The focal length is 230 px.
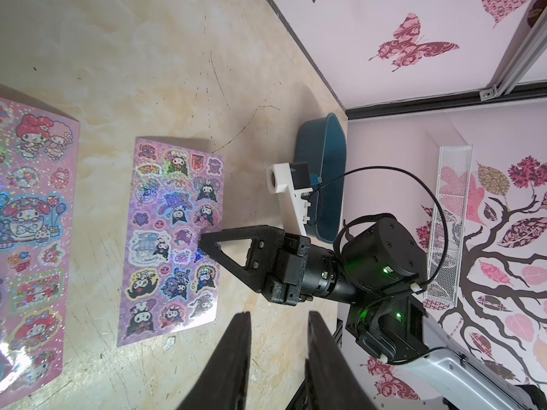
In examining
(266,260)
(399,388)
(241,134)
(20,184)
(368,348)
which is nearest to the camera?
(20,184)

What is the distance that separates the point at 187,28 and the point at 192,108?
7.5cm

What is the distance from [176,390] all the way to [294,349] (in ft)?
1.08

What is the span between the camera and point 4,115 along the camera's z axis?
132mm

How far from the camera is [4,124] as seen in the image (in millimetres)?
132

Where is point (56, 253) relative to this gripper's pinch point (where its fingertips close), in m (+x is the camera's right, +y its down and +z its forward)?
(-0.148, -0.017, 0.060)

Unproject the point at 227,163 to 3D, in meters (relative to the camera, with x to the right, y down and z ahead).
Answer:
(-0.059, -0.051, 0.297)

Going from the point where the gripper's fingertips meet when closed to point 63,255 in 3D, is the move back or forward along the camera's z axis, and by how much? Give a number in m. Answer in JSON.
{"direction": "forward", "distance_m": 0.064}

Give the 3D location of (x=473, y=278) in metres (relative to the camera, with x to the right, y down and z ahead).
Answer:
(0.596, 0.205, 0.688)

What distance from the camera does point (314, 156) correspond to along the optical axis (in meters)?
0.42

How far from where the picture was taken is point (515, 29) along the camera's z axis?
0.46m

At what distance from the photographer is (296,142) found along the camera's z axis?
0.47 meters

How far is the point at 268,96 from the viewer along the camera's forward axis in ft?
1.20

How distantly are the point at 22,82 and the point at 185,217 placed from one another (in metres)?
0.15

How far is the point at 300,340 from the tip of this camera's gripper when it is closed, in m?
0.52

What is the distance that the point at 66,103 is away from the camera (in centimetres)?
15.6

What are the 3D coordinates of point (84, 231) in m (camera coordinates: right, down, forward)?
(-0.139, 0.018, 0.170)

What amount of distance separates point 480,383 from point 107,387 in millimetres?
374

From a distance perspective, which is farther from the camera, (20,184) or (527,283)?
(527,283)

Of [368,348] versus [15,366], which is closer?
[15,366]

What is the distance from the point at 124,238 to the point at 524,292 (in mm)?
947

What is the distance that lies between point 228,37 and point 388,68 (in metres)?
0.50

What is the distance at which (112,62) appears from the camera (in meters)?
0.18

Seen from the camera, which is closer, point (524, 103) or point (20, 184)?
point (20, 184)

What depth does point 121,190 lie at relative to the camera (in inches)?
7.45

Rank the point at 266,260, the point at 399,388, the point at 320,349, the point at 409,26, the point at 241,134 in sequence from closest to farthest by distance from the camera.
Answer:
the point at 320,349
the point at 266,260
the point at 241,134
the point at 409,26
the point at 399,388

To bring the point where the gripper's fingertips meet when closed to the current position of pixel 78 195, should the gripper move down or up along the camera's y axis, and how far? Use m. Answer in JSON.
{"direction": "up", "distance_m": 0.054}
